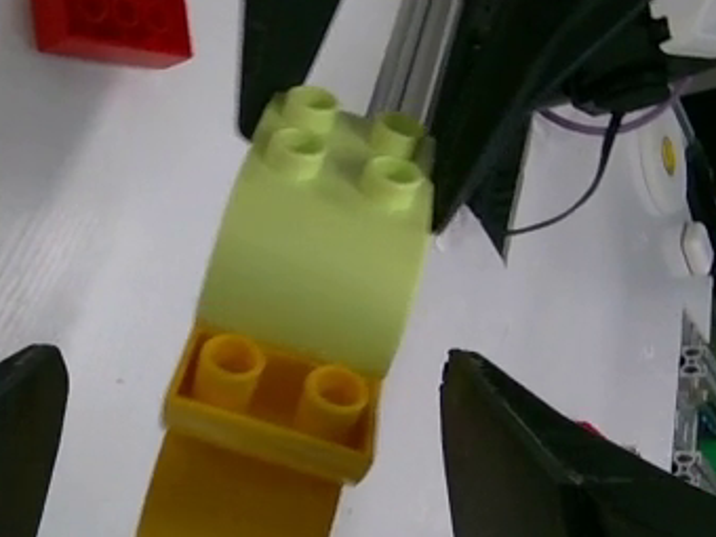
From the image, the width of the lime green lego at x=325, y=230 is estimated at 3.2 cm.
